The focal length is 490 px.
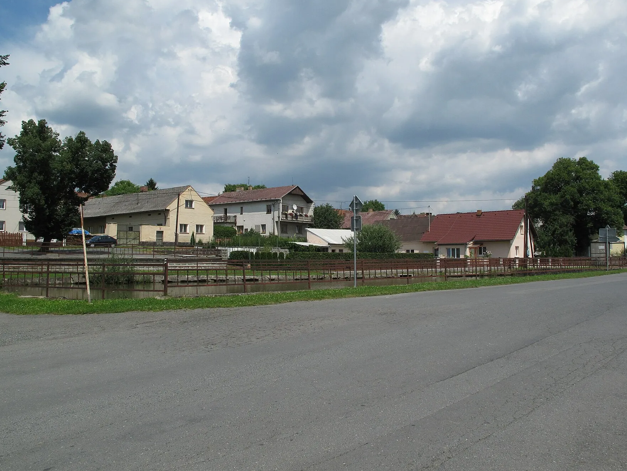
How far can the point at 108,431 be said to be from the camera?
4799 millimetres

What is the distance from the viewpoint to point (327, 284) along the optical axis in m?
23.6

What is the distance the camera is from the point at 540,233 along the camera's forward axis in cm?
6818

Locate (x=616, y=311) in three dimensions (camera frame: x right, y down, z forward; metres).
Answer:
(8.16, 2.04, 13.44)

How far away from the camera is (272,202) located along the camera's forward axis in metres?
67.4

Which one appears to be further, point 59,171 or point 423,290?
point 59,171

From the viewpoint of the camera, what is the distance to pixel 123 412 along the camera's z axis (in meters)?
5.31

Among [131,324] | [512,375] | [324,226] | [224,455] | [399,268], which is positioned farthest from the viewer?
[324,226]

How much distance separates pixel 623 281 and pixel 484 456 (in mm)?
28463

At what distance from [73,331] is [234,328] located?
3420 mm

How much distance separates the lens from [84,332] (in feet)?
33.6

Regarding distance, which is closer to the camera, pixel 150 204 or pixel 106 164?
pixel 106 164

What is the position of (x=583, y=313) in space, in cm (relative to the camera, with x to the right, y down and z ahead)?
(698, 202, 1289)

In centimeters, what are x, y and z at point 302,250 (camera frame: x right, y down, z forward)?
(-114, 153, 5014)

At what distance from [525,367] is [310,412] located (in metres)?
3.72

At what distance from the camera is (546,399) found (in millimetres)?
5905

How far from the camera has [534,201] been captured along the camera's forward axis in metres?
71.1

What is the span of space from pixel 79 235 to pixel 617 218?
69.4 meters

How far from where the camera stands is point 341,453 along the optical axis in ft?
14.1

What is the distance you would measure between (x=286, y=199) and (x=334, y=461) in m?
64.0

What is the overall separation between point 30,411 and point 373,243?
46565 millimetres

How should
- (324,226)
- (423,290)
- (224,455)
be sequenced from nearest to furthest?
(224,455), (423,290), (324,226)

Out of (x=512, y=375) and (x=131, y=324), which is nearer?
(x=512, y=375)
